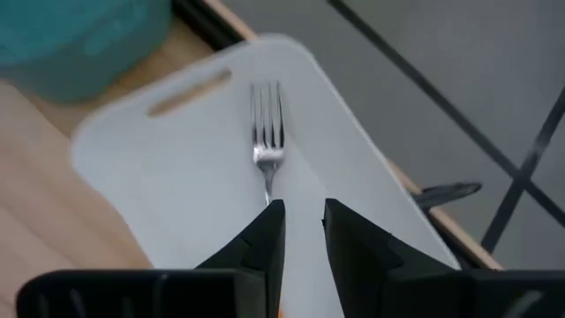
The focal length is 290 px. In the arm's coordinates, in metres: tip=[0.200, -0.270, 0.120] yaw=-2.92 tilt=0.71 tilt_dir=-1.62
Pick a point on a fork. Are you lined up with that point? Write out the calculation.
Fork: at (267, 132)
Spot straight below the gripper: (262, 231)
Error right in the picture ≈ -0.001 m
Error up in the picture ≈ 0.072 m
Picture right, in the arm's axes = (cos(yaw), sin(yaw)) = (cos(-2.92), sin(-2.92)) = (-0.976, -0.220)
Picture up, in the arm's axes = (-sin(yaw), cos(yaw)) = (0.220, -0.976)
Move = error right · picture right + error up · picture up = -0.001 · (-0.976, -0.220) + 0.072 · (0.220, -0.976) = (0.017, -0.070) m
Goal = tip + move = (0.200, -0.270) + (0.017, -0.070) = (0.217, -0.340) m
Distance to move = √(0.017² + (-0.070)²) = 0.072 m
Lined up (within 0.02 m)? 0.072 ≥ 0.02, so no
